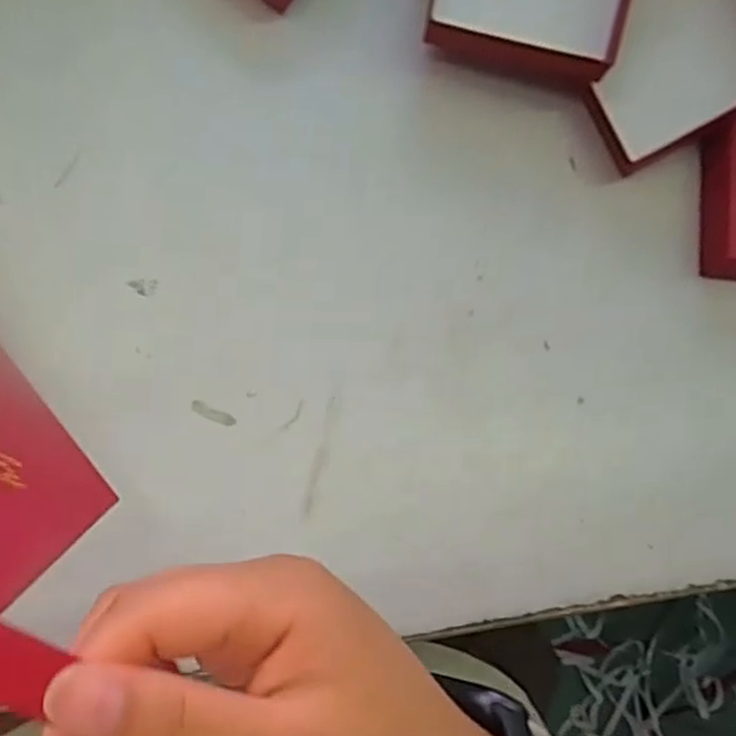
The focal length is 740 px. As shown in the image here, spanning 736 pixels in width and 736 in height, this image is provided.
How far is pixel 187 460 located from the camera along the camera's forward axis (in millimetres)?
349

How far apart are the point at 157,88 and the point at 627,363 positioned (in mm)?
275

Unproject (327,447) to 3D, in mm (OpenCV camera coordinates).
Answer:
(-21, 41, 364)

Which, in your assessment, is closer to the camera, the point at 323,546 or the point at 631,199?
the point at 323,546

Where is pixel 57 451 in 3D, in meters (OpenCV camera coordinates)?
(-0.100, 0.027, 0.231)

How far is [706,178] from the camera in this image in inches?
16.96

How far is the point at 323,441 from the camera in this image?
1.196 feet

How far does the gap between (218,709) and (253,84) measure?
32.7 cm

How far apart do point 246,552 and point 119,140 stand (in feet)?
0.691

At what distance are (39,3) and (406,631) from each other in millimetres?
354

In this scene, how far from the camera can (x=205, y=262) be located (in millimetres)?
375

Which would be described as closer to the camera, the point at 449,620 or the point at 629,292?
the point at 449,620

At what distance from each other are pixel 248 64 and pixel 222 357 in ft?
0.485

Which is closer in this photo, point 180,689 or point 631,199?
point 180,689

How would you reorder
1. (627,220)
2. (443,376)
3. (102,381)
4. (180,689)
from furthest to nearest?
(627,220) → (443,376) → (102,381) → (180,689)

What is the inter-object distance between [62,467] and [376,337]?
189 millimetres

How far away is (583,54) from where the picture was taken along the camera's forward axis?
0.402 m

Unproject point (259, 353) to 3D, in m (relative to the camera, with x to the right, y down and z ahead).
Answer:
(-0.055, -0.005, 0.369)

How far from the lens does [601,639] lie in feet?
3.739

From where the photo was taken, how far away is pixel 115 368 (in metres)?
0.350

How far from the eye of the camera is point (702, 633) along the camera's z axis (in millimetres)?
1170

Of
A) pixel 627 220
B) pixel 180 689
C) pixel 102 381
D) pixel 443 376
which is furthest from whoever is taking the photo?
pixel 627 220

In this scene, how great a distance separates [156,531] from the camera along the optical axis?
336mm
